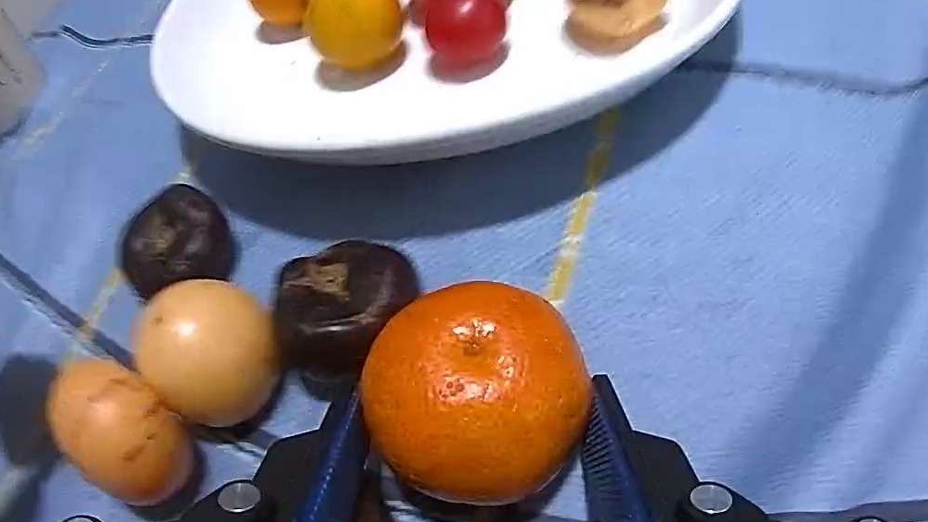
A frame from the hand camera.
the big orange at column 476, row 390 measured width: 0.044 metres.
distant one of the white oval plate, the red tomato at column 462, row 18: The white oval plate.
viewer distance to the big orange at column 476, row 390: 0.099 metres.
